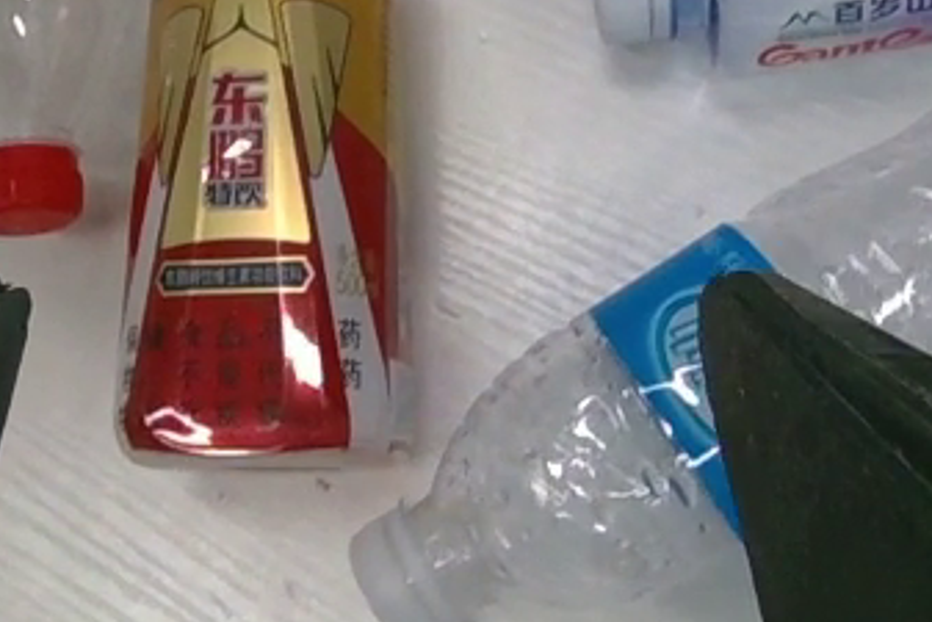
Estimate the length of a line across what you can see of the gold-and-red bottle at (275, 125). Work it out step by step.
True size ≈ 6.2 cm
Endpoints: (142, 125), (394, 125)
Size in pixels = 394 - 142 = 252 px
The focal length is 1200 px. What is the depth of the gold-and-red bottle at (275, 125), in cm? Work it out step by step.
Depth = focal length × true size / size in pixels = 1200 × 6.2 / 252 = 29.5 cm
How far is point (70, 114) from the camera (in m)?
0.330
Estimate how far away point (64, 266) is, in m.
0.351
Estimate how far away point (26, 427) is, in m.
0.341
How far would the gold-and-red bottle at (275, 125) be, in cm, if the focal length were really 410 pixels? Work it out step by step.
Depth = focal length × true size / size in pixels = 410 × 6.2 / 252 = 10.1 cm
